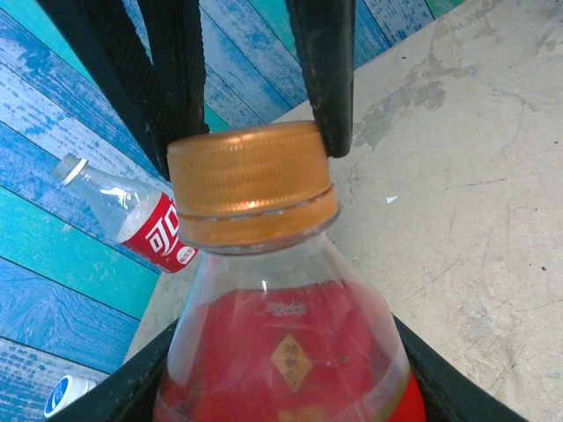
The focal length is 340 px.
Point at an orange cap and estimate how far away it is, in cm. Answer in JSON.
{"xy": [255, 185], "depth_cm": 5.6}
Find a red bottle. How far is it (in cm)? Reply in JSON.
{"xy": [135, 214], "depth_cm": 33.3}
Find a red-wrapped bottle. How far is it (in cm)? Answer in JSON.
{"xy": [286, 338], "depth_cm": 6.1}
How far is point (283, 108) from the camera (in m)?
0.78
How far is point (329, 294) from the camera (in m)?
0.07
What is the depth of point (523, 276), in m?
0.24
